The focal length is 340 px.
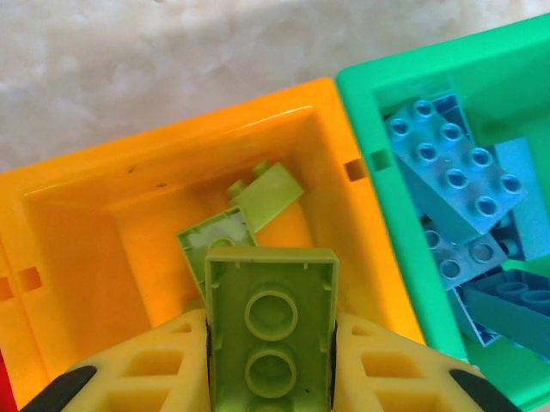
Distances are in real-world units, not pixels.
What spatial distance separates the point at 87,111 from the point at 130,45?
0.144 ft

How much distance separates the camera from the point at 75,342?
0.351ft

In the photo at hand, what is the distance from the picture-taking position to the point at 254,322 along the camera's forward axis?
78 millimetres

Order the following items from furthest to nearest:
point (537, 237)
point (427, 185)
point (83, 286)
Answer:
point (537, 237), point (427, 185), point (83, 286)

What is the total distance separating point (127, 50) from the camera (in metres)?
0.188

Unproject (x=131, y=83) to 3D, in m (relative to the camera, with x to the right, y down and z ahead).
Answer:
(-0.077, -0.070, 0.187)

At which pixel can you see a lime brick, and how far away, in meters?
(271, 300), 0.079 meters

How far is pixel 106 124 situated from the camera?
184 millimetres

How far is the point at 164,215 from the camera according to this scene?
7.17 inches

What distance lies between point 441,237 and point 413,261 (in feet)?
0.172

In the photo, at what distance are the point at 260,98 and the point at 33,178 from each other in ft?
0.256

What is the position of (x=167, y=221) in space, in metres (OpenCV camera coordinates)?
(-0.055, 0.007, 0.182)

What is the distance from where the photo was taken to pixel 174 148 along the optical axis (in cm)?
11.3

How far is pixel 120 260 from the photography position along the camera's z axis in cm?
16.7

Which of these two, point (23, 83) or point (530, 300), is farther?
point (23, 83)

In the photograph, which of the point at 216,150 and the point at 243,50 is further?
the point at 243,50

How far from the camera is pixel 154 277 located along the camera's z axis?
18.0cm

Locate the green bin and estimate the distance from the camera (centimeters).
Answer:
(369, 94), 12.0 centimeters

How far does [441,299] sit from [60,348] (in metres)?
0.127
